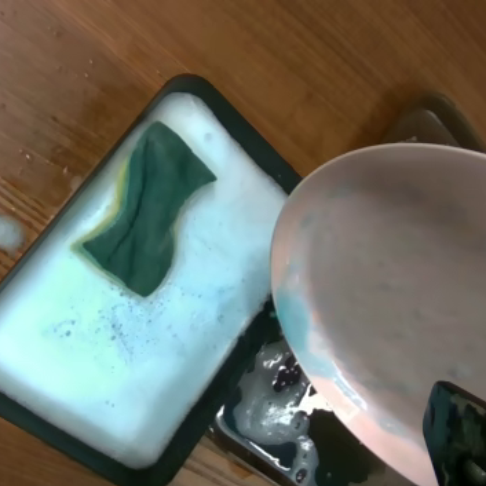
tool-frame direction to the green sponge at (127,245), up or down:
down
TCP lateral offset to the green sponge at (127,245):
2 inches left
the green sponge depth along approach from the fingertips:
9 inches
